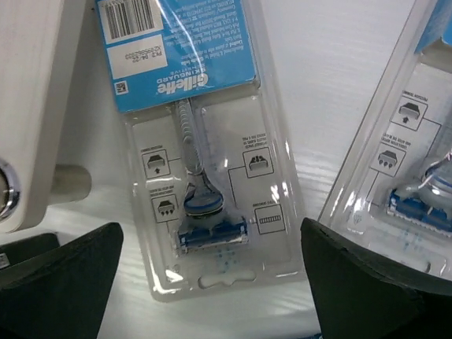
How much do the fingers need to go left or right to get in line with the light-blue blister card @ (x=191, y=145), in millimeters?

12 millimeters left, more or less.

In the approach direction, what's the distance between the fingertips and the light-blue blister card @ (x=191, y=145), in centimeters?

About 5.5 centimeters, forward only.

